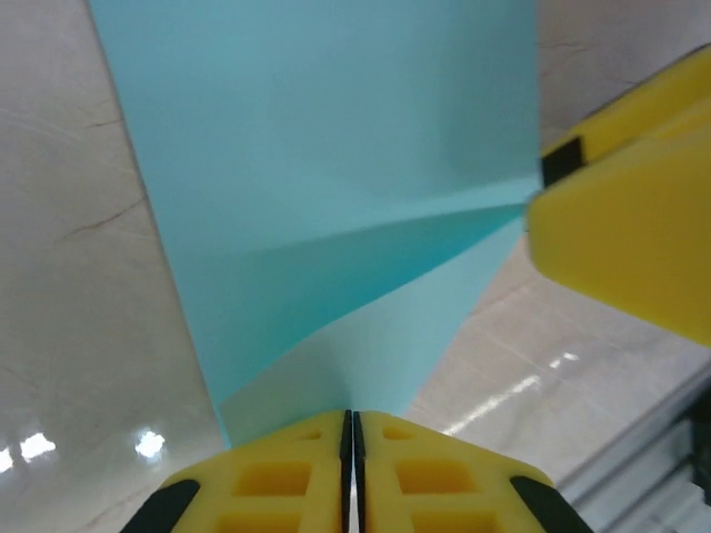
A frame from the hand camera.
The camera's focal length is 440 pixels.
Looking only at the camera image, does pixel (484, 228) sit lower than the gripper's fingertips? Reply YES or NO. NO
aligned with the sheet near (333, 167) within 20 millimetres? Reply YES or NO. NO
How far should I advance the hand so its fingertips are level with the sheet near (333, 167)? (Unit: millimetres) 43
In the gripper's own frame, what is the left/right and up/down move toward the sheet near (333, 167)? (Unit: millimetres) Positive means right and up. [-5, 47]
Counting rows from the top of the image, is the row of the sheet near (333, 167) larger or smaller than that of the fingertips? smaller
